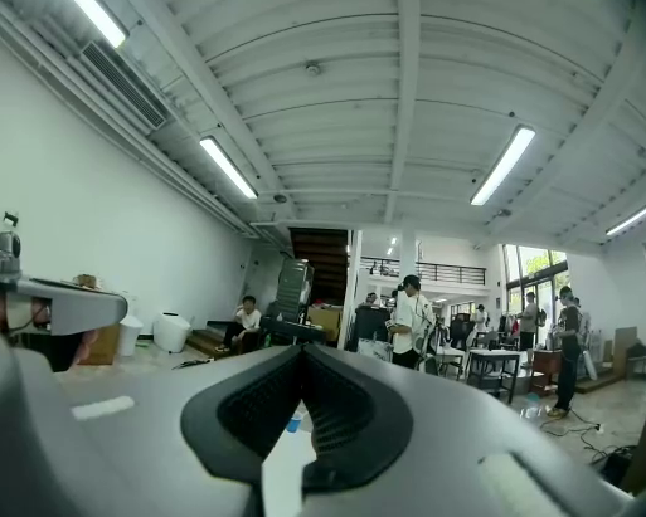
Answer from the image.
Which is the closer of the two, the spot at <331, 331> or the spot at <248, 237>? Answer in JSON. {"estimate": "spot at <331, 331>"}
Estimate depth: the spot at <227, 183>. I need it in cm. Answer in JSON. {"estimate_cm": 283}
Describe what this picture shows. A wide-angle view past a gripper with black fingers shows a large white room with several people, tables and equipment, and long lights on the ceiling.
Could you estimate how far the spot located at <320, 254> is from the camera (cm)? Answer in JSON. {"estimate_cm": 427}
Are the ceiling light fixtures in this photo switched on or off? Switched on
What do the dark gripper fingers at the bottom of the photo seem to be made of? They seem to be made of black rubber or plastic with a textured inner surface.
